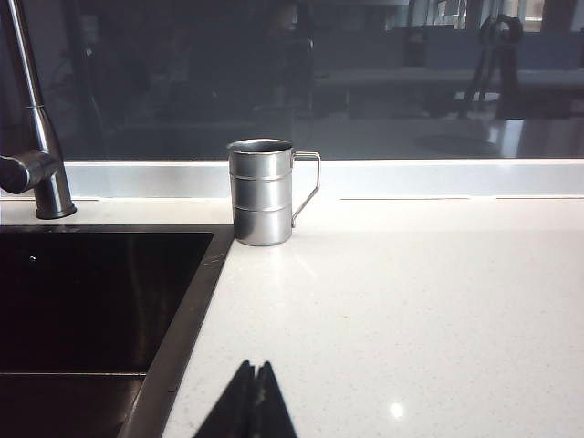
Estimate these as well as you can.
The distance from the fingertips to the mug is 34.9 centimetres.
